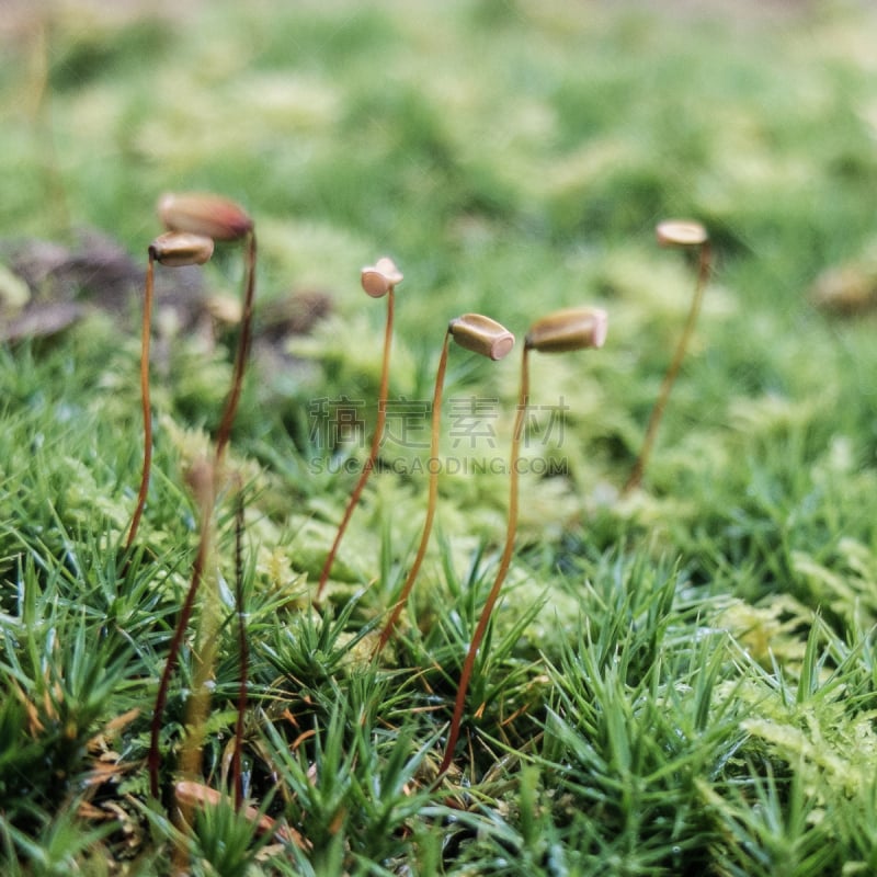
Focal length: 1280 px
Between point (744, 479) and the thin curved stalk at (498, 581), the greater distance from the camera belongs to point (744, 479).
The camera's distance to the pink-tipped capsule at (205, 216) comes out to 3 inches.
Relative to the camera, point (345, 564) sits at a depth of 4 inches.
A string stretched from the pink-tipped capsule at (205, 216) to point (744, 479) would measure 2 inches.
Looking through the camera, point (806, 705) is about 3 inches away.
